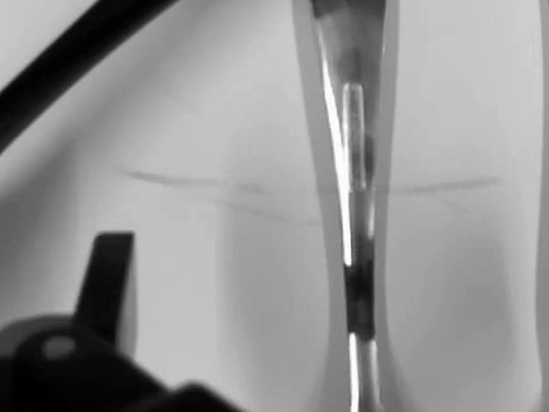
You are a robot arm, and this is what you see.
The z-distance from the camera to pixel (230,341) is 19.7 cm.
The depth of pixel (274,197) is 19.6 cm.
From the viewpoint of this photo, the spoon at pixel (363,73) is 19.5 cm away.
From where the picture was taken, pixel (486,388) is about 19.7 cm away.
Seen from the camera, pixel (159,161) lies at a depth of 19.6 cm.
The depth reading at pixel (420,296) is 19.6 cm.
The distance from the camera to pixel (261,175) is 19.6 cm.
